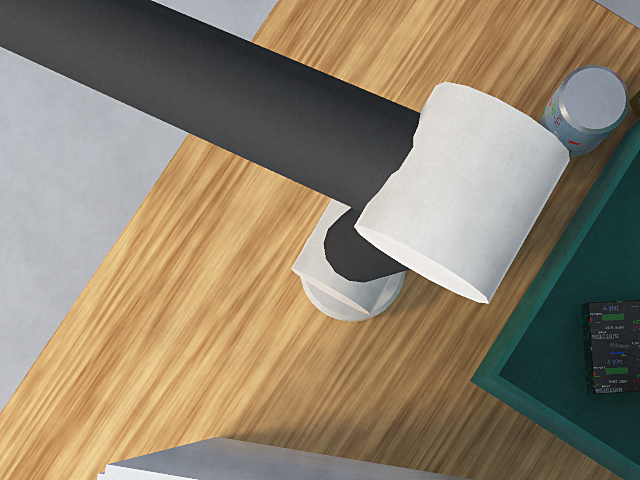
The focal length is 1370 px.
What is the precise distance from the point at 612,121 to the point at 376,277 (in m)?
0.341

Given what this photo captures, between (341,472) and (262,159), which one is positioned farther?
(341,472)

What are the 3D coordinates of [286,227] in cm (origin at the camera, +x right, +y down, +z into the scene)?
(-3.4, -1.3, 138.4)

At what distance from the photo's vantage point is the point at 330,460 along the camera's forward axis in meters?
1.232

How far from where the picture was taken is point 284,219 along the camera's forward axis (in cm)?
138.5

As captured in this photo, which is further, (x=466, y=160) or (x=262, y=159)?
(x=262, y=159)

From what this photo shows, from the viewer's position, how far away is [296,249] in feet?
4.531

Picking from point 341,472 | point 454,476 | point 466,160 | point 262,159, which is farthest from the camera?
point 454,476

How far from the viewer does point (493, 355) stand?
1.282m

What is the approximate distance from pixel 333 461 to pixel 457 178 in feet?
1.951

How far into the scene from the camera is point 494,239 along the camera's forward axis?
677 mm

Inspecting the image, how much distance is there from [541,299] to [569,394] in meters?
0.193

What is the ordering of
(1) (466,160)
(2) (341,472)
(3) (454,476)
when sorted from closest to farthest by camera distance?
1. (1) (466,160)
2. (2) (341,472)
3. (3) (454,476)

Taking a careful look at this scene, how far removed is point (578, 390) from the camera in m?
1.357

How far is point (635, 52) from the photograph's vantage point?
1403 mm

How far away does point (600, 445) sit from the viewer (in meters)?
1.185

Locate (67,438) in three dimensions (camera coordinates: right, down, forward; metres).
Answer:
(-0.250, 0.197, 1.360)

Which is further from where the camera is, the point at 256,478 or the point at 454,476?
the point at 454,476

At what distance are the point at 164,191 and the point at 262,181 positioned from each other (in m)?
0.100

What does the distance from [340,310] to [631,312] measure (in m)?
0.282

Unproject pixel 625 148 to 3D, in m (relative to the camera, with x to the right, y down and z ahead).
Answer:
(0.286, -0.086, 1.286)

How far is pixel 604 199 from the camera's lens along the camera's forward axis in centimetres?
121.1

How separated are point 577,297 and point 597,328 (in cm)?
5.1
